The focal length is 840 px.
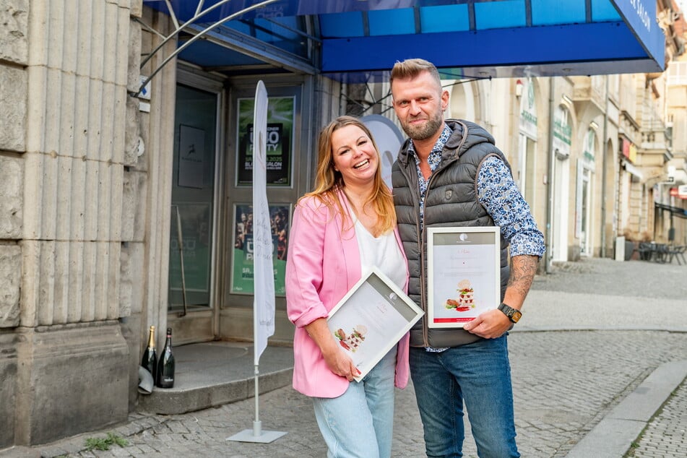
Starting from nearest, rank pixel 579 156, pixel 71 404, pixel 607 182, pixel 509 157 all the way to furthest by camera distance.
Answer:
pixel 71 404, pixel 509 157, pixel 579 156, pixel 607 182

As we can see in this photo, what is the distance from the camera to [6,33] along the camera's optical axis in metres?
4.94

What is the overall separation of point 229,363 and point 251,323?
4.44ft

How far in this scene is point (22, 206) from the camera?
5043mm

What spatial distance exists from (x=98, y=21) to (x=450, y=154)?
3.20m

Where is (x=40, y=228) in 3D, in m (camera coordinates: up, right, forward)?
(0.00, -1.85, 5.08)

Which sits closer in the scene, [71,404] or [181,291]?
[71,404]

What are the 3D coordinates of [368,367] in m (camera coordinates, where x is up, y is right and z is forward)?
(-0.52, 0.09, 3.12)

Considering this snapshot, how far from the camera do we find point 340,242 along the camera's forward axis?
315 cm

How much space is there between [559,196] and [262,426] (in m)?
22.3

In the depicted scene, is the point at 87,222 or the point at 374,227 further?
the point at 87,222

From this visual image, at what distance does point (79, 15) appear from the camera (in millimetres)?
5312

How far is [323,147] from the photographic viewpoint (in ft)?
10.7

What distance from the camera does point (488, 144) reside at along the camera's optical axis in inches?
129

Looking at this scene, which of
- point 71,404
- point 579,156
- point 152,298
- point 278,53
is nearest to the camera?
point 71,404

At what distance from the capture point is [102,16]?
548 centimetres

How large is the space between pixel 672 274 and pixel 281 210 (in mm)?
18931

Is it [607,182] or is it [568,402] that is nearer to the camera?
[568,402]

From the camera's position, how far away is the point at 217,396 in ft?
20.8

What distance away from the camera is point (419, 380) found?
11.0ft

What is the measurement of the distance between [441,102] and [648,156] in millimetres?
42875

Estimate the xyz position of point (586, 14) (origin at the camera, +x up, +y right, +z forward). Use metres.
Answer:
(1.91, 2.17, 7.46)

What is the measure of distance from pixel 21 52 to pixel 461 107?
1199 centimetres
